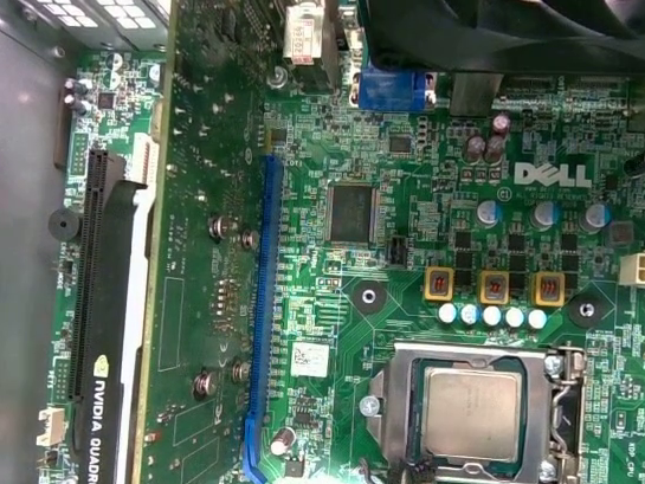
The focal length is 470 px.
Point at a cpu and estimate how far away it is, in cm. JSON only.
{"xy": [471, 415], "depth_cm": 15.7}
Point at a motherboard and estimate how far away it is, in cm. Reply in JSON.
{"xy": [556, 165], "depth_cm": 16.3}
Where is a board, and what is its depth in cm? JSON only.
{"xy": [567, 142], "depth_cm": 16.3}
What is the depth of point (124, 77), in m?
0.178
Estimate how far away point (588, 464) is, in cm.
15.8
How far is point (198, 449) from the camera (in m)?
0.122
